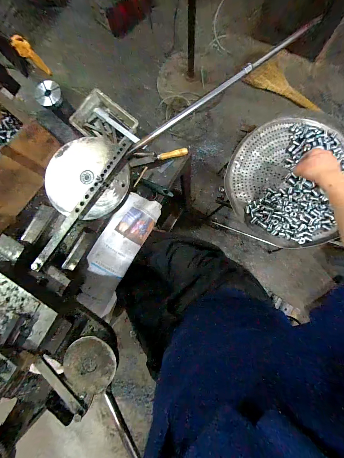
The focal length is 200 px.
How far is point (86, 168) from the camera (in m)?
0.437
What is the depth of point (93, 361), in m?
0.370
